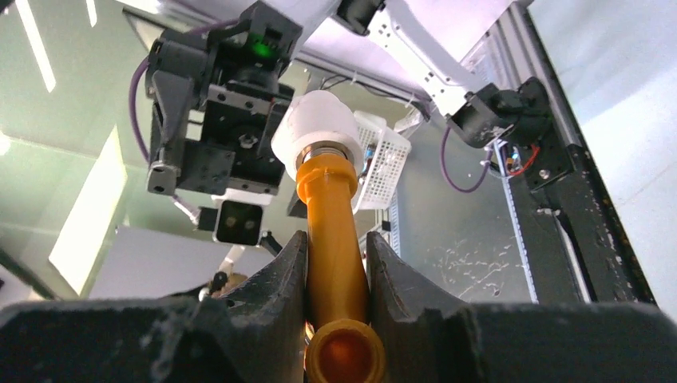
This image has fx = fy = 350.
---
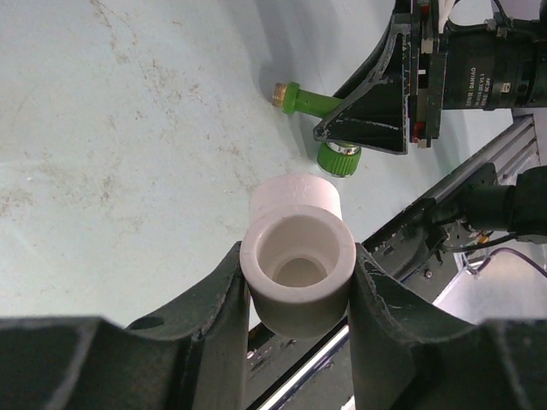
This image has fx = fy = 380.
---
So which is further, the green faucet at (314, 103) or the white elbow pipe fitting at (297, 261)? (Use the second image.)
The green faucet.
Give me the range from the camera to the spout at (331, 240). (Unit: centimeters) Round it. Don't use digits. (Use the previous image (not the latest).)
Twelve centimetres.
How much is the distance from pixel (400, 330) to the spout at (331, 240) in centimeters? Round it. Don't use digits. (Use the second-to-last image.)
Seven centimetres.
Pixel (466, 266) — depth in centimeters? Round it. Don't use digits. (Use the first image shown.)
Sixty-three centimetres.
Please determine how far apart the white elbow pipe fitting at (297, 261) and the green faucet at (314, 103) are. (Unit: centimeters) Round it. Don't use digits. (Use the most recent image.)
Twenty-one centimetres.
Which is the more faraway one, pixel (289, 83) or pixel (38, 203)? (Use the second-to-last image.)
Pixel (38, 203).
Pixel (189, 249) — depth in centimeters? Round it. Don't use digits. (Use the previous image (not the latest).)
One hundred ninety-eight centimetres.
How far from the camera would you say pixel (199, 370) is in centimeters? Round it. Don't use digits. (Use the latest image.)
Six centimetres.
